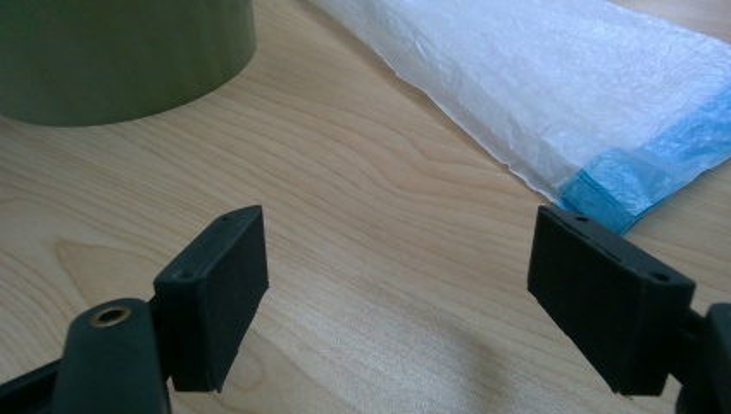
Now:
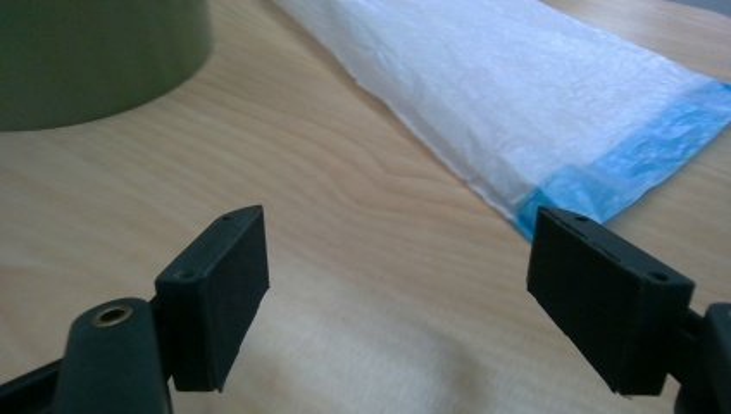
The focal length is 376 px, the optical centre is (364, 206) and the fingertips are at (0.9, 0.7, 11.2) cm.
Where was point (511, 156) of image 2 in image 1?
[554, 139]
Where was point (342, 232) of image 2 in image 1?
[385, 214]
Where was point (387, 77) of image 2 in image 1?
[426, 67]
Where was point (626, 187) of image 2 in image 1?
[678, 170]
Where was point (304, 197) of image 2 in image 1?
[347, 182]
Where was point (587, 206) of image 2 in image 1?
[635, 187]
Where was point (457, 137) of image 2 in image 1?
[497, 123]
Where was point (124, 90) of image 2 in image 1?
[178, 86]
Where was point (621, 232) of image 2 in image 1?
[672, 216]
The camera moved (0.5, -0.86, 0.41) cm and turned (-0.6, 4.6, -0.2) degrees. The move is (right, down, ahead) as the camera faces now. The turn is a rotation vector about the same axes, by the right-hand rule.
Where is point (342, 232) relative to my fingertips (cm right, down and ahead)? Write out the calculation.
Match in image 1: (385, 214)
Lens distortion: small
Without the rotation = (385, 214) rotated by (0.6, -4.6, 0.2) degrees = (355, 210)
Parallax in y = 210 - 232 = -22 px
Pixels from centre = 210 - 206 = 4 px
Depth = (focal length * move down - pixels from centre * move ahead) / parallax = (376 * (-0.86) - 4 * 0.41) / (-22) = (-323.36 - 1.64) / (-22) = -325 / (-22) = 14.8 cm
Right of the camera = (x - centre x) * depth / focal length = (342 - 364) * 14.8 / 376 = -0.9 cm
Down from the camera = (y - centre y) * depth / focal length = (232 - 206) * 14.8 / 376 = 1.0 cm
From the fingertips = (right, down, depth) - fingertips = (-0.9, 1.0, 14.8) - (0.9, 0.7, 11.2) = (-1.8, 0.3, 3.6) cm
Between the fingers? no
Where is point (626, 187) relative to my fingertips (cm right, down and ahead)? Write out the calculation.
Match in image 1: (678, 170)
Lens distortion: small
Without the rotation = (678, 170) rotated by (0.6, -4.6, 0.2) degrees = (630, 169)
Parallax in y = 169 - 187 = -18 px
Pixels from centre = 169 - 206 = -37 px
Depth = (focal length * move down - pixels from centre * move ahead) / parallax = (376 * (-0.86) - (-37) * 0.41) / (-18) = (-323.36 - (-15.17)) / (-18) = -308.19 / (-18) = 17.1 cm
Right of the camera = (x - centre x) * depth / focal length = (626 - 364) * 17.1 / 376 = 11.9 cm
Down from the camera = (y - centre y) * depth / focal length = (187 - 206) * 17.1 / 376 = -0.9 cm
From the fingertips = (right, down, depth) - fingertips = (11.9, -0.9, 17.1) - (0.9, 0.7, 11.2) = (11.0, -1.6, 5.9) cm
Between the fingers? no
